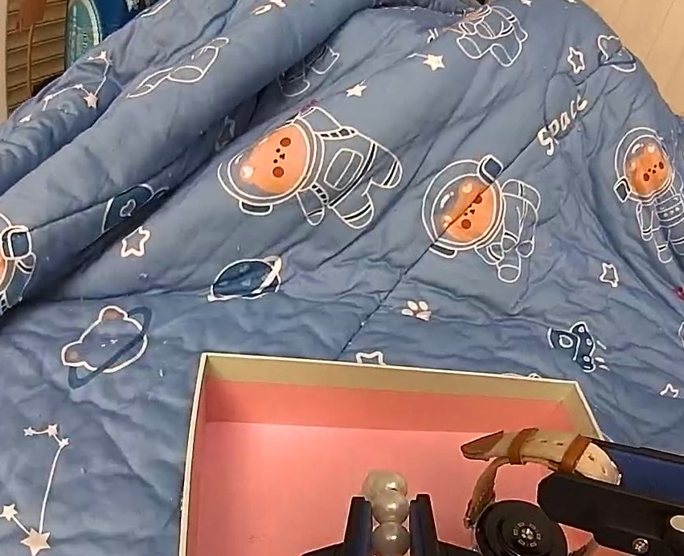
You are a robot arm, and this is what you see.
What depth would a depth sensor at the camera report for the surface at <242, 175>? approx. 30.3 centimeters
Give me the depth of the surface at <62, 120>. approx. 30.3 centimeters
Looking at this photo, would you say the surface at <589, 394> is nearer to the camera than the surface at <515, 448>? no
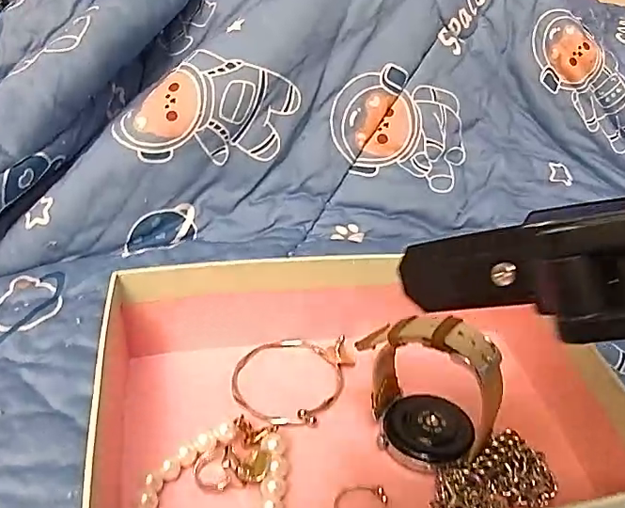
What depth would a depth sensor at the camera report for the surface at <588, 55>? approx. 43.8 centimeters
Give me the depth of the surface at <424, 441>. approx. 22.2 centimeters
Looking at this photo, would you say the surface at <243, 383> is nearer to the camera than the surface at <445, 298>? no
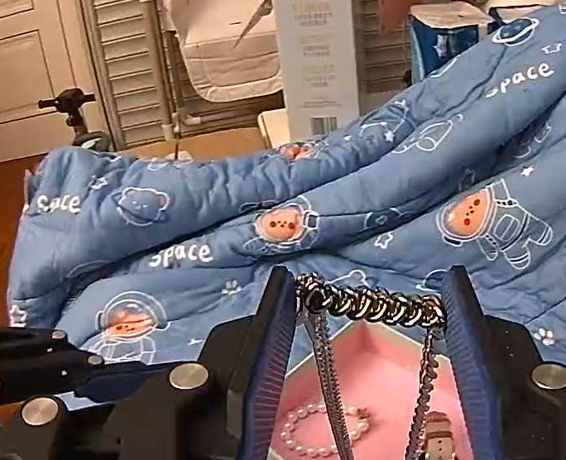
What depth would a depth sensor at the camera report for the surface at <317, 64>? approx. 73.1 centimeters
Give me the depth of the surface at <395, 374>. approx. 43.7 centimeters
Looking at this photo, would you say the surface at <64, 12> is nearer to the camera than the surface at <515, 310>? no
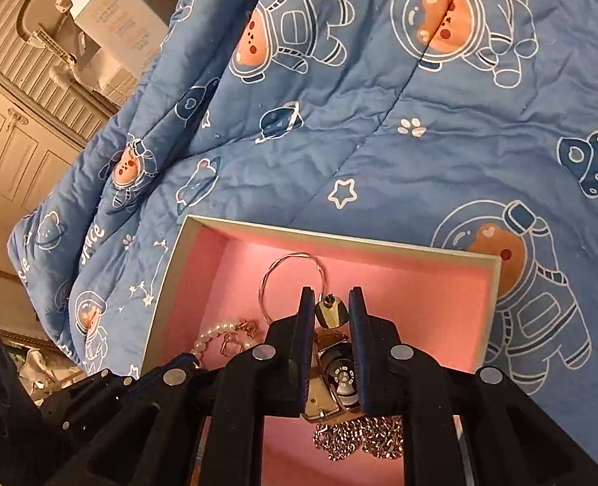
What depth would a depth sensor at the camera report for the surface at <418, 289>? approx. 15.9 centimeters
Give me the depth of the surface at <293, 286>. approx. 19.9 centimeters
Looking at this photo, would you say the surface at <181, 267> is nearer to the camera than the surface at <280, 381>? no
